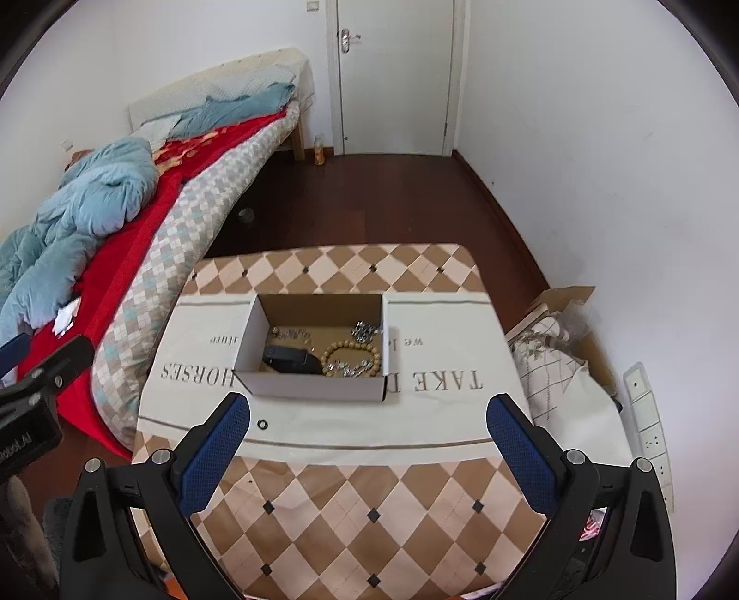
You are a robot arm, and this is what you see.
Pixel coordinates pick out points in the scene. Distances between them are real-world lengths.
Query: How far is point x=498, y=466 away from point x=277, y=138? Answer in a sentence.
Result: The real-world distance between point x=498, y=466 and point x=277, y=138 is approximately 1.518 meters.
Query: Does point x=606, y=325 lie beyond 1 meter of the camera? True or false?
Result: False.
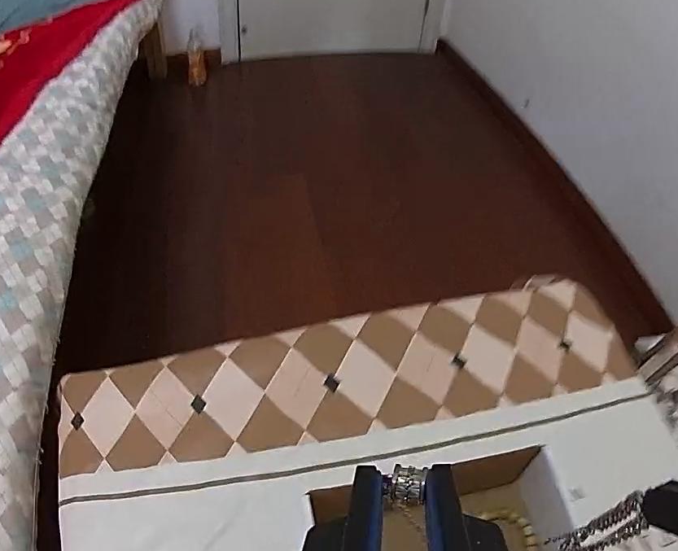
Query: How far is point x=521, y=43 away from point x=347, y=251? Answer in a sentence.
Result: The real-world distance between point x=521, y=43 and point x=347, y=251 is approximately 0.974 meters.
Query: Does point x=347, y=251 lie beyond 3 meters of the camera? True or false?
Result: False.
